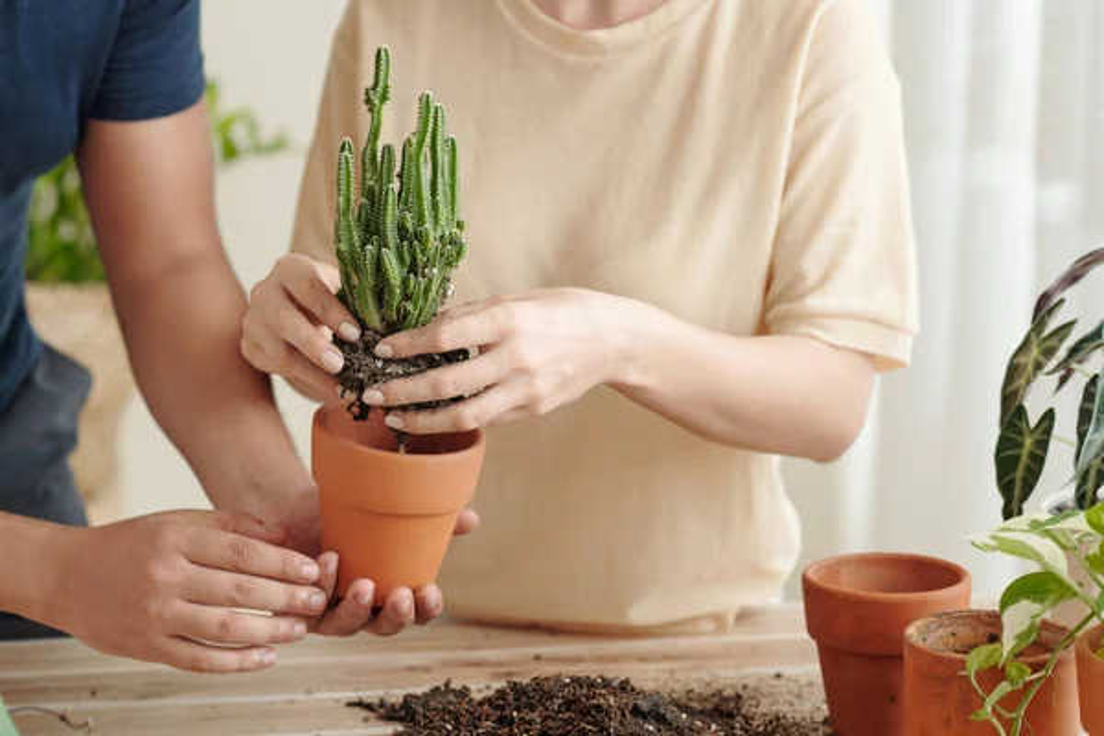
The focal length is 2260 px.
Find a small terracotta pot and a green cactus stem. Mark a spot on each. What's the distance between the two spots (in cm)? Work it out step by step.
Small terracotta pot: pixel (389, 497), depth ≈ 139.5 cm
Green cactus stem: pixel (396, 238), depth ≈ 136.5 cm
Difference across the image ≈ 15.9 cm
Depth difference = 139.5 − 136.5 = 3.0 cm
Distance = √(difference across the image² + depth difference²) = √(15.9² + 3.0²) = 16.2 cm
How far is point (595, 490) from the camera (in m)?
1.75
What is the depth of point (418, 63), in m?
1.76
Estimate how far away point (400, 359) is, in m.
1.39
